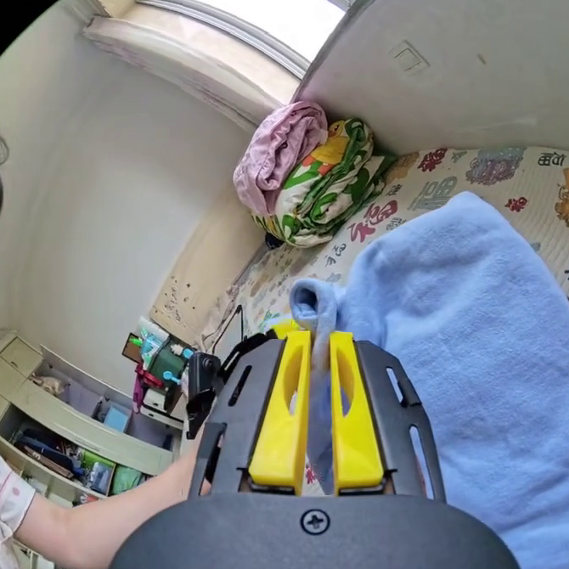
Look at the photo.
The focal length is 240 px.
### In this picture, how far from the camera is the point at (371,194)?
Close to 1189 mm.

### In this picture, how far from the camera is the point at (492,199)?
Close to 509 mm.

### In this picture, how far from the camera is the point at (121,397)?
Close to 3168 mm.

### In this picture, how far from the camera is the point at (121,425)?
Close to 3099 mm.

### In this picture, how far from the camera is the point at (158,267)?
Close to 2720 mm.

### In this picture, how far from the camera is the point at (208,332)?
Close to 2630 mm.

